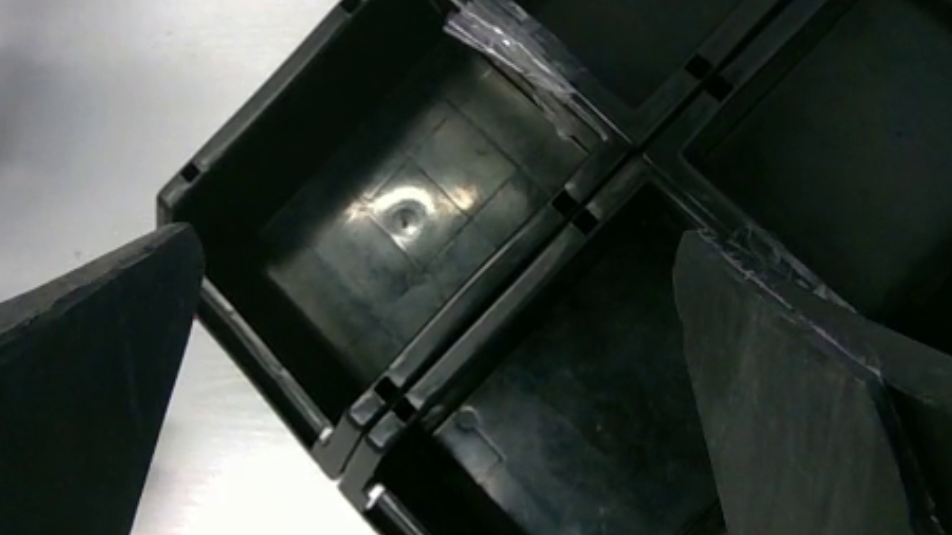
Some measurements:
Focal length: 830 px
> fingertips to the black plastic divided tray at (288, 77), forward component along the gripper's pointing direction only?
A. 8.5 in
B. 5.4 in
B
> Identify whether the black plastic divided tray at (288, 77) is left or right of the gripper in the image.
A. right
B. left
B
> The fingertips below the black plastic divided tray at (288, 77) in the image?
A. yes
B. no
A
